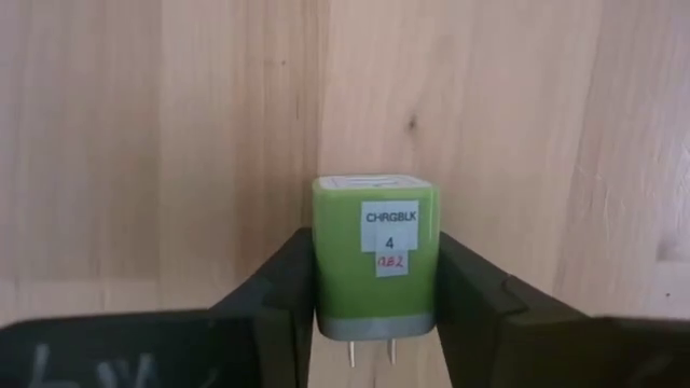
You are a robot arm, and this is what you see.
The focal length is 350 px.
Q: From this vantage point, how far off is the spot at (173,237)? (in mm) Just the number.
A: 105
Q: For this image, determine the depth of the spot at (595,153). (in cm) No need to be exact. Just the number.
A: 13
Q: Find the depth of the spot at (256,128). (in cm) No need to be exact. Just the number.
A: 10
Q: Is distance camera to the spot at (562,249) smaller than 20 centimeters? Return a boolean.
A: True
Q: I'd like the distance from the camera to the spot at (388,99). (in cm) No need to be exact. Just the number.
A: 11
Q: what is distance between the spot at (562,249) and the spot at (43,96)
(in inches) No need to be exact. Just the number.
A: 7
